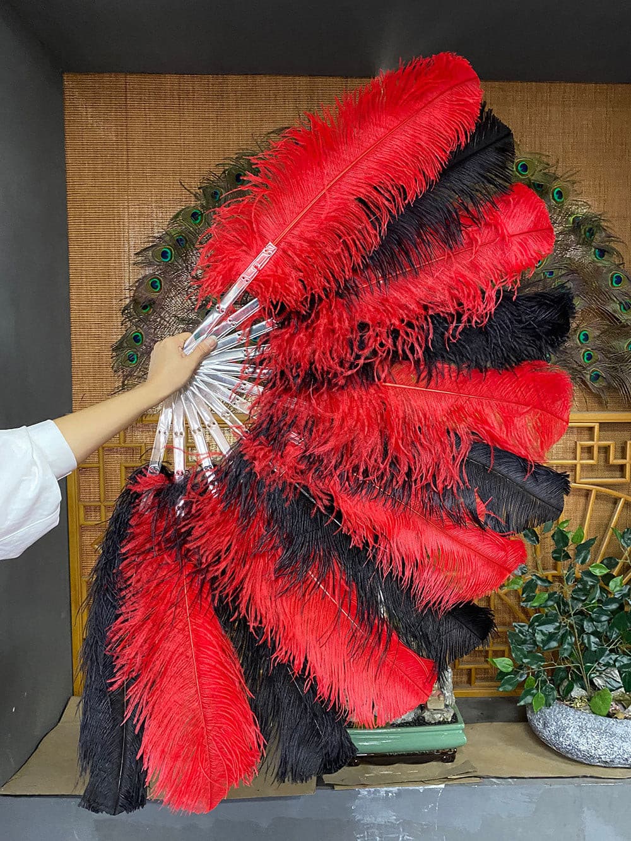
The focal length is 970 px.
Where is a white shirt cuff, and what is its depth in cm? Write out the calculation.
Pixel: (53, 447)
Edges: (38, 423), (69, 473)
Size in the image = sqrt((69 - 38)**2 + (473 - 423)**2) = 59 px
Actual size ~ 7.7 cm
Depth = focal length * actual size / size in the image = 970 * 7.7 / 59 = 126.6 cm
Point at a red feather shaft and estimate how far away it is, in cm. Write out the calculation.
Pixel: (182, 674)
Edges: (146, 500), (214, 806)
Size in the image = sqrt((214 - 146)**2 + (806 - 500)**2) = 313 px
Actual size ~ 43.5 cm
Depth = focal length * actual size / size in the image = 970 * 43.5 / 313 = 134.8 cm
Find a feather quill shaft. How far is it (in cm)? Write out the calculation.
Pixel: (342, 181)
Edges: (201, 297), (469, 68)
Size in the image = sqrt((469 - 201)**2 + (297 - 68)**2) = 353 px
Actual size ~ 47.5 cm
Depth = focal length * actual size / size in the image = 970 * 47.5 / 353 = 130.5 cm
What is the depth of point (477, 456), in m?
1.366
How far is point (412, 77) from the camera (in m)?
1.319
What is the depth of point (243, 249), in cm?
131.1
